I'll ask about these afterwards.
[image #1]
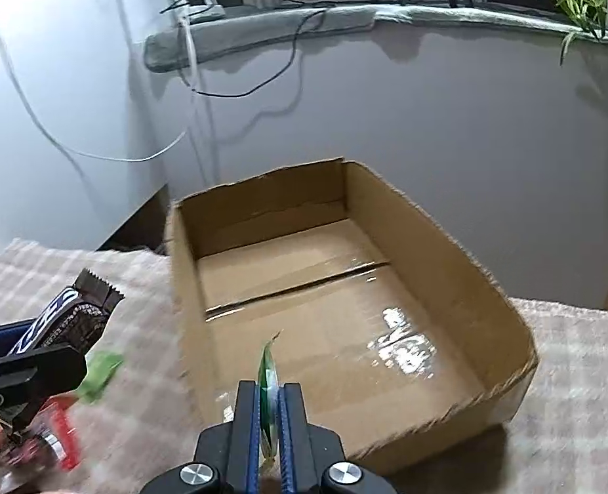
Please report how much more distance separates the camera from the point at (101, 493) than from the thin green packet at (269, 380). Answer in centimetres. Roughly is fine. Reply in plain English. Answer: The camera's distance to the point at (101, 493) is greater than its distance to the thin green packet at (269, 380) by 6 cm.
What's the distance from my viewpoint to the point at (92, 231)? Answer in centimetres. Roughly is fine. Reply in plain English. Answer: From where the picture was taken, the point at (92, 231) is about 64 cm away.
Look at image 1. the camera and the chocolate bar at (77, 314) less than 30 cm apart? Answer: Yes
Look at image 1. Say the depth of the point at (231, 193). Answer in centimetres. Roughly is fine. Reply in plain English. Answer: In camera coordinates, the point at (231, 193) has a depth of 35 cm.
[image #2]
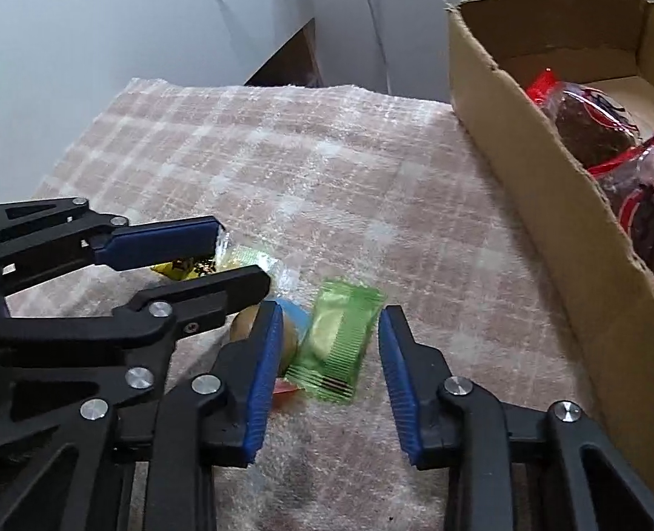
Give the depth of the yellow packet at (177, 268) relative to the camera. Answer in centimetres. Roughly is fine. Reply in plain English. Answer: The distance from the camera to the yellow packet at (177, 268) is 16 cm.
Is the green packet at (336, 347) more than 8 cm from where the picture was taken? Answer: Yes
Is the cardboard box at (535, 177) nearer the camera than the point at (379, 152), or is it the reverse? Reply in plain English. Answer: In this photo, of the cardboard box at (535, 177) and the point at (379, 152), the one closer to the camera is the cardboard box at (535, 177).
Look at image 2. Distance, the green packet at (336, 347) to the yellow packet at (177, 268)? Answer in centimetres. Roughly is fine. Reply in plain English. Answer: The green packet at (336, 347) and the yellow packet at (177, 268) sit about 8 cm from each other.
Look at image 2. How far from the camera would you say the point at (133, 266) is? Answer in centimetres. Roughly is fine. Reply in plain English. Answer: The point at (133, 266) has a depth from the camera of 14 cm.
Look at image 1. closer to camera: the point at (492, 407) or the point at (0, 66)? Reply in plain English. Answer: Of the point at (492, 407) and the point at (0, 66), the lower depth value goes to the point at (492, 407).
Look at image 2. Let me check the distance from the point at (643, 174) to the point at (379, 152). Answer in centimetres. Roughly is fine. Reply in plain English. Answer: A straight line from the point at (643, 174) to the point at (379, 152) would be 13 cm long.
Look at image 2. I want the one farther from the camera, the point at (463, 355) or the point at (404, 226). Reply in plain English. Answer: Depth comparison of the point at (463, 355) and the point at (404, 226): the farther is the point at (404, 226).
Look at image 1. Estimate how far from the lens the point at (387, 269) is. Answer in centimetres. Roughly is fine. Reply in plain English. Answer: Along the camera's viewing axis, the point at (387, 269) is 32 cm out.
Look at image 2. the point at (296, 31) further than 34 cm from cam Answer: Yes
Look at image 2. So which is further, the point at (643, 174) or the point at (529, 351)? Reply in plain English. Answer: When the point at (643, 174) and the point at (529, 351) are compared by camera distance, the farther is the point at (529, 351).
